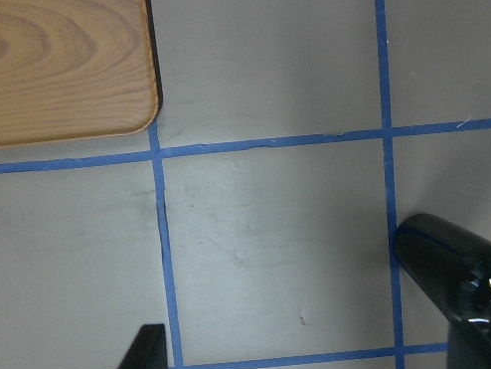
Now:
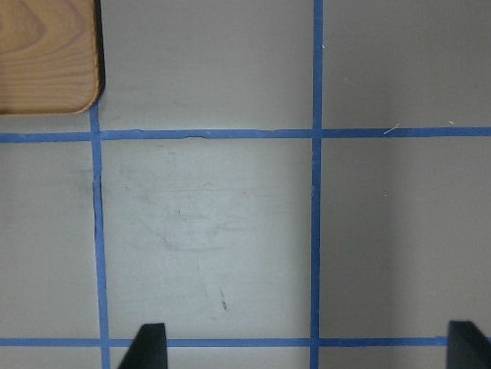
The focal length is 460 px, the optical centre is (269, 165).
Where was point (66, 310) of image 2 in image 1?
hidden
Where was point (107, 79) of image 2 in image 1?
[165, 93]
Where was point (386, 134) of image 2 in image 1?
[459, 128]
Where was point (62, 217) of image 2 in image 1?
[126, 242]
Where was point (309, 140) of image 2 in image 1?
[379, 141]
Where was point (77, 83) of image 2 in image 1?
[133, 100]
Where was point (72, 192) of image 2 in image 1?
[134, 215]
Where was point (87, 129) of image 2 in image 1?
[147, 148]
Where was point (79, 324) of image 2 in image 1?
hidden
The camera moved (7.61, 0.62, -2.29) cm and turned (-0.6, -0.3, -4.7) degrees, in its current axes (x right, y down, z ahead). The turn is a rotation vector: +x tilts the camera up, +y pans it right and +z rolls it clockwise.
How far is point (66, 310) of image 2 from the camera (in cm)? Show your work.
Match in image 1: hidden, so can't triangulate
Depth ≈ 52.6 cm
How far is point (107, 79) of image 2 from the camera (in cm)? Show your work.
Match in image 1: (165, 93)
Lens distortion: small
Corrected for the turn = (165, 93) rotated by (0.6, 0.3, 4.7) degrees = (174, 80)
Parallax in x = 174 - 107 = 67 px
Pixels from centre = 174 - 269 = -95 px
Depth = (focal length × move right - pixels from centre × move ahead) / parallax = (460 × 7.61 - (-95) × (-2.29)) / 67 = (3500.6 - 217.55) / 67 = 3283.05 / 67 = 49.0 cm
